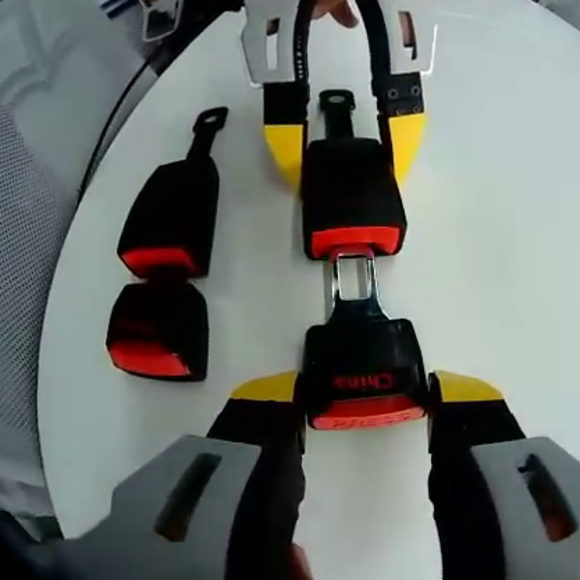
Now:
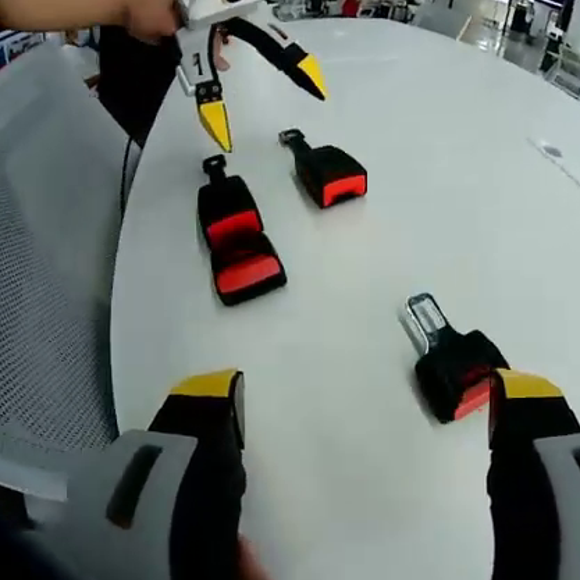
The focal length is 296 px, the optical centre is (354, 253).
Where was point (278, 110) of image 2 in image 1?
[336, 57]
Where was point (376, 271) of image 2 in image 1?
hidden
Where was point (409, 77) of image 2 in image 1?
[530, 61]
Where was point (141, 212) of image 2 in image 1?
[109, 174]
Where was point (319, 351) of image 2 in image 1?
hidden
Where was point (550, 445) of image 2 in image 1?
on the gripper
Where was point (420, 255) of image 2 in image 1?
hidden
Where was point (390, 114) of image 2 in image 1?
[491, 105]
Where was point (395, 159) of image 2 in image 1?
[476, 186]
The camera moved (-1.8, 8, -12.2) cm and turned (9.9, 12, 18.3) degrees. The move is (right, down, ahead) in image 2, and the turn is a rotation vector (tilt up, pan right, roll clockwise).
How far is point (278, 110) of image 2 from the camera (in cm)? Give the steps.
Same point in image 1: (336, 57)
Lens distortion: too large to triangulate
Estimated depth ≈ 40.2 cm
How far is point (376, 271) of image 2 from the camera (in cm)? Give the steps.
Same point in image 1: hidden, so can't triangulate
Estimated depth ≈ 23.0 cm
